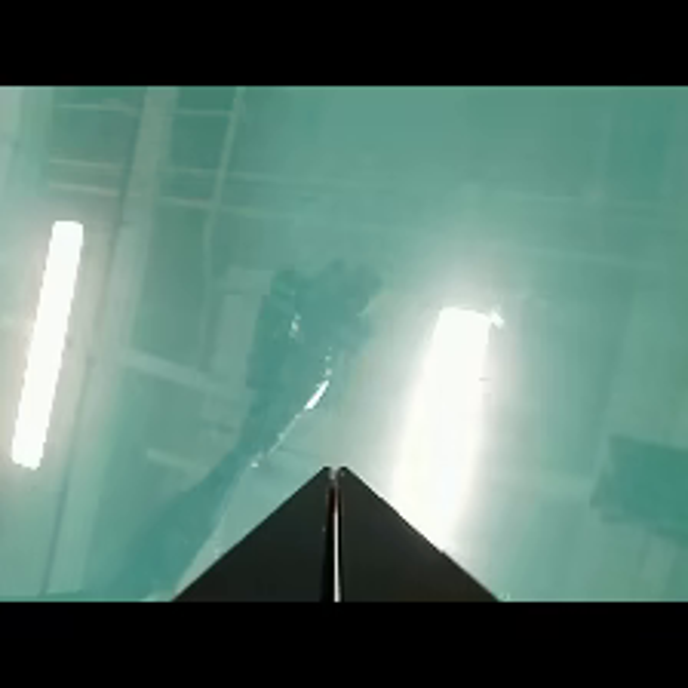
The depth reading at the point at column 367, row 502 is 0.142 metres.
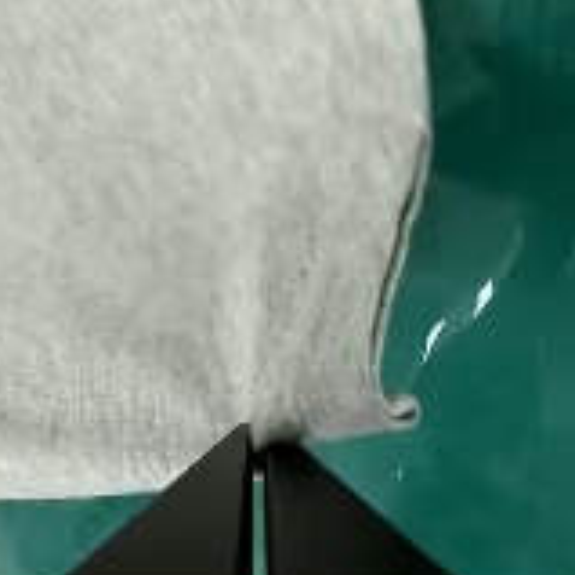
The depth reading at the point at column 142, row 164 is 0.213 metres.
